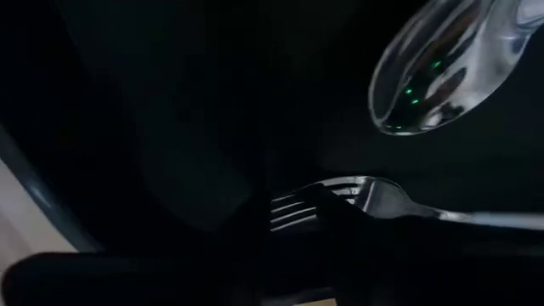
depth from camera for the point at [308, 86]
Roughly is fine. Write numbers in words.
Four inches

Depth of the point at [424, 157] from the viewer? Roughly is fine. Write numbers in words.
Four inches

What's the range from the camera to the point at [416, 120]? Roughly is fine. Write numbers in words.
Four inches

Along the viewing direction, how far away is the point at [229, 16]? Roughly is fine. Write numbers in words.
Three inches

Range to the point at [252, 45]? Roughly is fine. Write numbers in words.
Three inches

